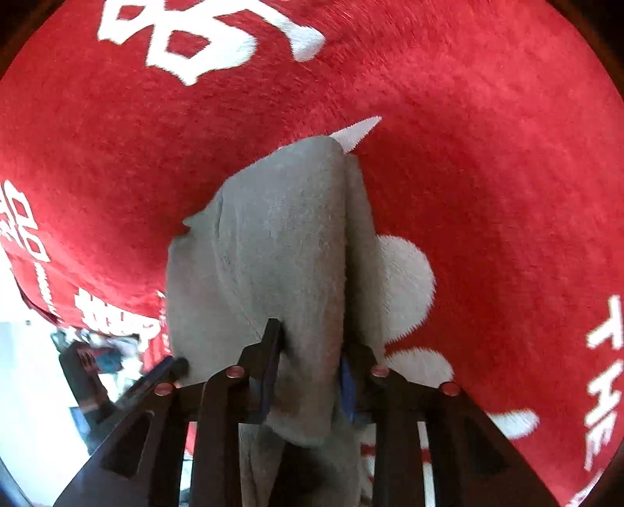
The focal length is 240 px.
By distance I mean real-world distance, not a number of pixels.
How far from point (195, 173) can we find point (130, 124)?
92 mm

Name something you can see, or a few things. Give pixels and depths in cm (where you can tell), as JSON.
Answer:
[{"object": "red blanket", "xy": [488, 156]}, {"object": "grey cloth", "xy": [281, 250], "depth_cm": 12.5}]

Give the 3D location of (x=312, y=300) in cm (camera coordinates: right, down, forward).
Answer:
(0.3, 1.5, 10.6)

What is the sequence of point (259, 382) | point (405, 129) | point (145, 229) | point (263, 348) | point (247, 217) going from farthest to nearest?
1. point (145, 229)
2. point (247, 217)
3. point (405, 129)
4. point (263, 348)
5. point (259, 382)

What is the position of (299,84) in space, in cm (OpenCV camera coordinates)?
(-0.6, -14.9, 15.6)

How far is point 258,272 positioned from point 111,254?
30.5 centimetres

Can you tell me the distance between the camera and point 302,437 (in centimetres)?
10.1

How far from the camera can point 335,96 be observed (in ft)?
0.501

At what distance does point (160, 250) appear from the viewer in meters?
0.321

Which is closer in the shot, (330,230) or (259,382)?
(259,382)

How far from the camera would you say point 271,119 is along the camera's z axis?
0.182m

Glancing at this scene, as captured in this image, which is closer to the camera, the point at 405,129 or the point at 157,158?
the point at 405,129

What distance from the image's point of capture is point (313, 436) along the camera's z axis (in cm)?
10.0

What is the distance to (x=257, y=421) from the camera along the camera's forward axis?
0.068 meters

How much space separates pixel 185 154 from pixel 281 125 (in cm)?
9.3

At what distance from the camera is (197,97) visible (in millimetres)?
136

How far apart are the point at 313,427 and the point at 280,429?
2.0 cm

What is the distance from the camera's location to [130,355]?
0.693 meters
